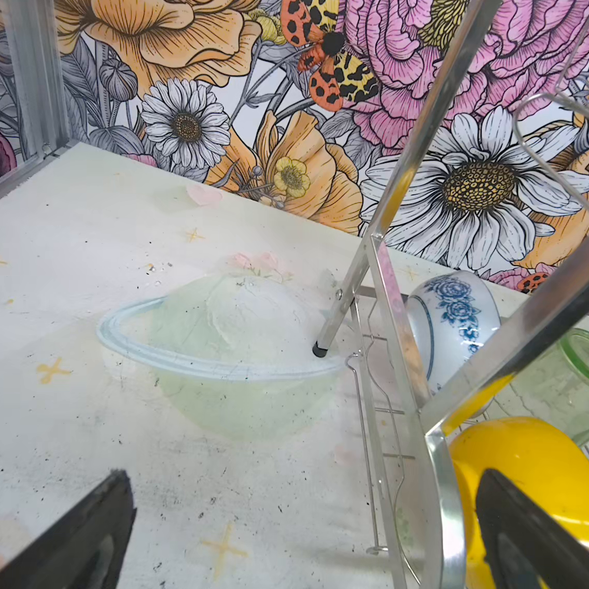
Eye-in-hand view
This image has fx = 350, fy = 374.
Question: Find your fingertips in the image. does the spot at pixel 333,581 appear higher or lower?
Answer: The spot at pixel 333,581 is lower in the image.

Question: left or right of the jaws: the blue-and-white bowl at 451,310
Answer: To bring the tool in line with the blue-and-white bowl at 451,310, nudge it right.

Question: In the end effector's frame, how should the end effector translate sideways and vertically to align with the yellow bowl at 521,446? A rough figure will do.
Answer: To center the yellow bowl at 521,446 on the tool axis, the gripper moves 0.12 m to the right and 0.08 m down.

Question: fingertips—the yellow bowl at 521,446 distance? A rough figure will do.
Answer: The Euclidean distance from the gripper fingertips to the yellow bowl at 521,446 is 0.17 m.

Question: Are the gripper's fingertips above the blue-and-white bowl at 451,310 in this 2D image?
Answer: No.

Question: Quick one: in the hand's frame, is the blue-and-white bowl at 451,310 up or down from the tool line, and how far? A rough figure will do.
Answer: The TCP, moving up or down in the tool frame to center on the blue-and-white bowl at 451,310, needs to go 0.04 m down.

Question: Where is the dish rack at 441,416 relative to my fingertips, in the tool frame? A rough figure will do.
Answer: The TCP reaches the dish rack at 441,416 after a tool-frame translation of 0.06 m to the right, 0.03 m down and 0.06 m forward.

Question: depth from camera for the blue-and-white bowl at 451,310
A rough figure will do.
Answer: The blue-and-white bowl at 451,310 is at a depth of 0.26 m.

